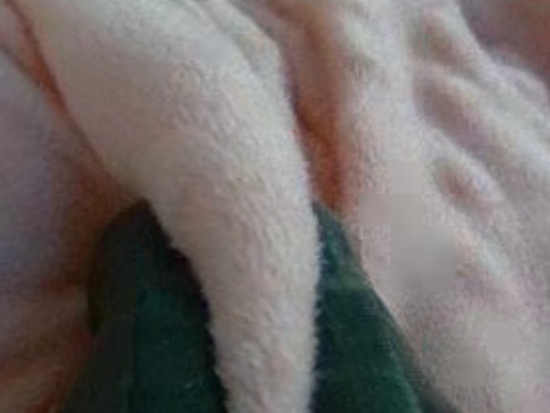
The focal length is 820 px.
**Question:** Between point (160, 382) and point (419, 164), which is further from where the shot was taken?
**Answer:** Farther: point (419, 164)

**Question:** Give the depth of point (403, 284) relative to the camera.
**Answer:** That's 4.1 inches.

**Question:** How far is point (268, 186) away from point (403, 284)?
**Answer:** I get 1.4 inches.

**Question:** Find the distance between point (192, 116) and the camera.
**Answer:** It's about 3.1 inches away.

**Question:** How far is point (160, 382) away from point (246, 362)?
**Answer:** Around 0.3 inches.

